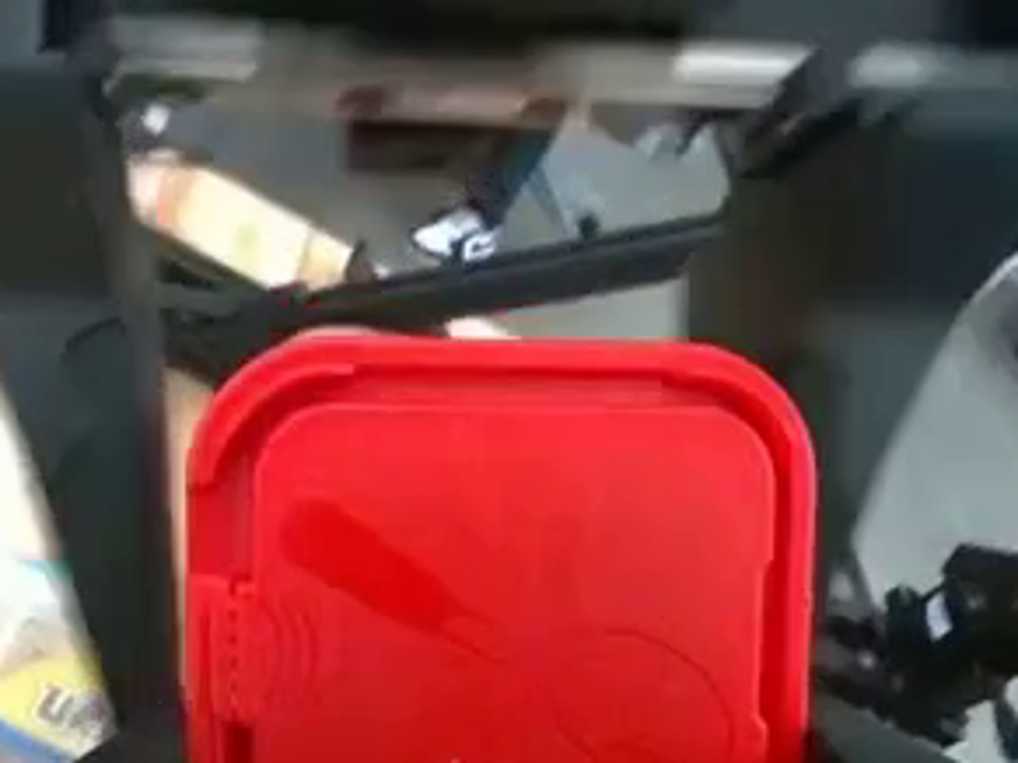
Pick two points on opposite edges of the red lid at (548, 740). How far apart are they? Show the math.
Real size ≈ 4.8 cm
Endpoints: (187, 740), (806, 740)
Size in the image = 806 - 187 = 619 px
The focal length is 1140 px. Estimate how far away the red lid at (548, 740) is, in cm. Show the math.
Depth = focal length × real size / size in the image = 1140 × 4.8 / 619 = 8.8 cm
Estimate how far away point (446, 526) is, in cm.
8.5
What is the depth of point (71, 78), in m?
0.10
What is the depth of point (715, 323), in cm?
14.1
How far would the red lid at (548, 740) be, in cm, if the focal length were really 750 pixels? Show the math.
Depth = focal length × real size / size in the image = 750 × 4.8 / 619 = 5.8 cm
